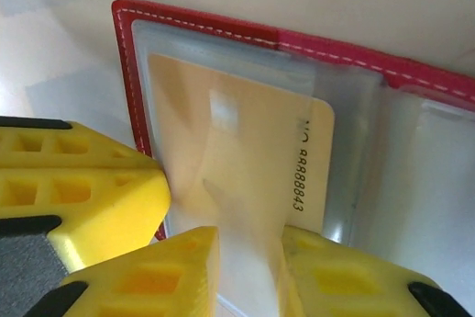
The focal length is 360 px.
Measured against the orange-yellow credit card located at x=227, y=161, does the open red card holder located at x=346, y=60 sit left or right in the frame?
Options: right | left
right

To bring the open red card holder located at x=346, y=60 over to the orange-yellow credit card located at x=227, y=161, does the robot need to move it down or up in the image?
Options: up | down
down

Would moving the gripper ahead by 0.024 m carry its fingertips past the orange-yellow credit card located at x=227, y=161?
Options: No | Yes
Yes

